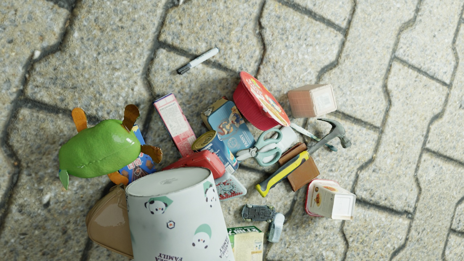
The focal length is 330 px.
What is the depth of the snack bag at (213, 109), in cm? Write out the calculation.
Edges: (225, 96), (208, 129)
Physical size ≈ 10.4 cm
Size in pixels = √((225 − 208)² + (129 − 96)²) = 37 px
Depth = focal length × physical size ÷ size in pixels = 330 × 10.4 ÷ 37 = 92.8 cm
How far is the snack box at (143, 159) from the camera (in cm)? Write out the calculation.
Edges: (134, 125), (153, 172)
Physical size ≈ 13.0 cm
Size in pixels = √((153 − 134)² + (172 − 125)²) = 51 px
Depth = focal length × physical size ÷ size in pixels = 330 × 13.0 ÷ 51 = 84.1 cm
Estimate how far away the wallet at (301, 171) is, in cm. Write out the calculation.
Edges: (289, 149), (307, 183)
Physical size ≈ 11.7 cm
Size in pixels = √((307 − 289)² + (183 − 149)²) = 38 px
Depth = focal length × physical size ÷ size in pixels = 330 × 11.7 ÷ 38 = 101.6 cm
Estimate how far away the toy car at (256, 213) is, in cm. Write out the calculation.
Edges: (241, 212), (275, 214)
Physical size ≈ 9.8 cm
Size in pixels = √((275 − 241)² + (214 − 212)²) = 34 px
Depth = focal length × physical size ÷ size in pixels = 330 × 9.8 ÷ 34 = 95.1 cm
